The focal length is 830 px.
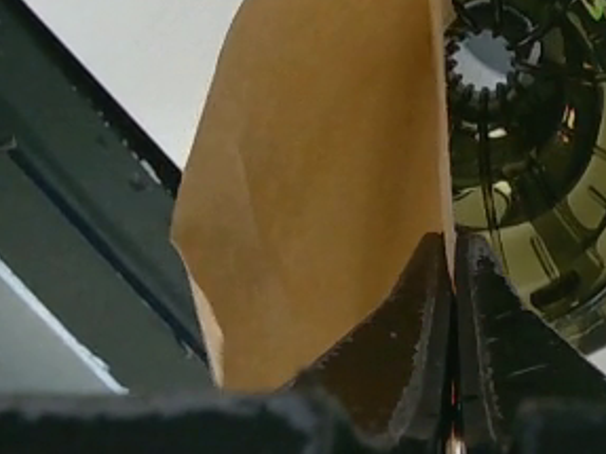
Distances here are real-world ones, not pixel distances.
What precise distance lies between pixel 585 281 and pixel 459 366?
12.0 cm

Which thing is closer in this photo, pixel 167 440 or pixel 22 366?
pixel 167 440

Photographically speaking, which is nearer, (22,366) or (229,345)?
(229,345)

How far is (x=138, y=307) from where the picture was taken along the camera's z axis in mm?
500

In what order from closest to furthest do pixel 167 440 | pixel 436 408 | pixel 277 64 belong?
pixel 167 440, pixel 436 408, pixel 277 64

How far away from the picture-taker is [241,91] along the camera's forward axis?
5.96 inches

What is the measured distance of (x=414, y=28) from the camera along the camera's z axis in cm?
13.8

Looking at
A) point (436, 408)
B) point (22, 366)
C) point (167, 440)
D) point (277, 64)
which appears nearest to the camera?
point (167, 440)

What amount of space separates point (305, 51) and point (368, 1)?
0.01m

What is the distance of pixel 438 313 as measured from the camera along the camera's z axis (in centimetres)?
10.1

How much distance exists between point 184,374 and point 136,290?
5.9cm

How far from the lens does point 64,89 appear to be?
17.99 inches

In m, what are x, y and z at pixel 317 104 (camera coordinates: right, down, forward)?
(0.003, -0.022, 0.150)

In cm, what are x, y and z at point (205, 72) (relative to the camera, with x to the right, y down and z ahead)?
(-4.8, -7.8, 42.8)

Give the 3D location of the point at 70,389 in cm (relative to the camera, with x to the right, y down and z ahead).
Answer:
(-13.8, 9.7, 54.8)

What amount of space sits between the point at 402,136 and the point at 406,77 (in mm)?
11

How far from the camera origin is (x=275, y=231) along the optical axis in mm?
158

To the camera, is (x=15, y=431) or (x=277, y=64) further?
(x=277, y=64)

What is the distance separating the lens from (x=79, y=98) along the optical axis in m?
0.46

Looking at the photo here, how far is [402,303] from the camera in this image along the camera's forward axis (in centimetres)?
10.4

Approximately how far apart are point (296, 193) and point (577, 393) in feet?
0.29

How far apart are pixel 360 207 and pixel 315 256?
0.49 inches

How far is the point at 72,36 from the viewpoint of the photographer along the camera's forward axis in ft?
1.47
